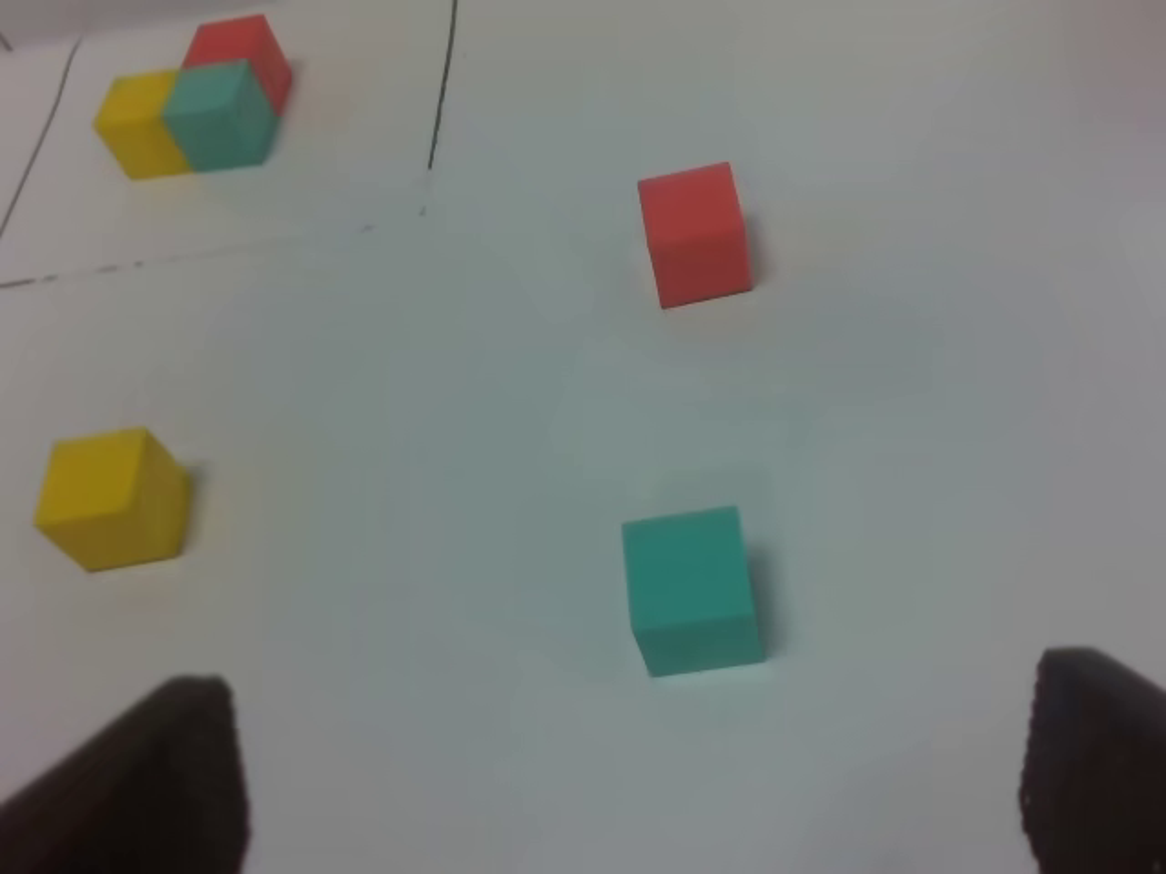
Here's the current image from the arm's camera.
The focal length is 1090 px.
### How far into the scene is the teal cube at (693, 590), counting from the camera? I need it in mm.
349 mm

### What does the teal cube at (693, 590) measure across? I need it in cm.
4.0 cm

